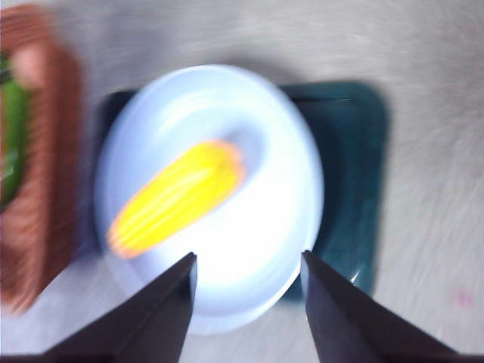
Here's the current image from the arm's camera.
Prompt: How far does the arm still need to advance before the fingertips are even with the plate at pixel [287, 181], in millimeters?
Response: 123 millimeters

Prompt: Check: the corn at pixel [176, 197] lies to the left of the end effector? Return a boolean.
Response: true

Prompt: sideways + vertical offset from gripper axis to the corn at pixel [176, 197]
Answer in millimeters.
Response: left 51 millimeters, then down 27 millimeters

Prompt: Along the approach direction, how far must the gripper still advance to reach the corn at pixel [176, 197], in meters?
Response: 0.117 meters

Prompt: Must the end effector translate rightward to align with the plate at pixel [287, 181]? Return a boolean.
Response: true

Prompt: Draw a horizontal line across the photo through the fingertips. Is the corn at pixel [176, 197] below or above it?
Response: above

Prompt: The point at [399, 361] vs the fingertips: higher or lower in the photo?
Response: lower

